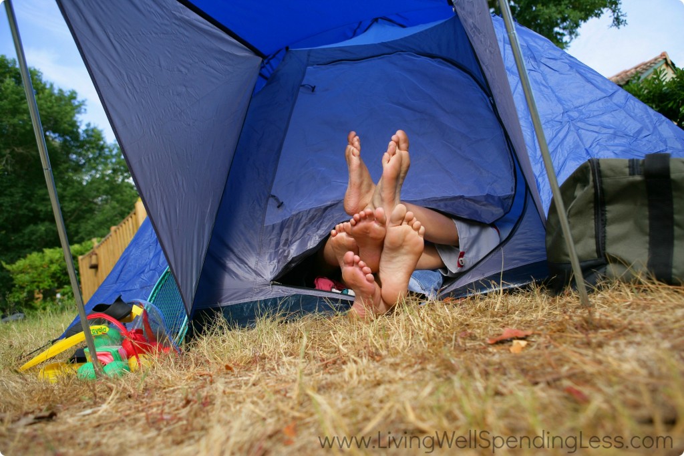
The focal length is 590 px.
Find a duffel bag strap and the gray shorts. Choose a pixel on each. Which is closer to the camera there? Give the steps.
Duffel bag strap: pixel (660, 215), depth ≈ 123.0 cm
Gray shorts: pixel (467, 247), depth ≈ 158.3 cm
Depths: 123.0 < 158.3
Answer: duffel bag strap
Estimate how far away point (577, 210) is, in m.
1.301
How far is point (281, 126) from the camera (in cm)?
189.5
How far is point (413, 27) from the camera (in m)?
1.903
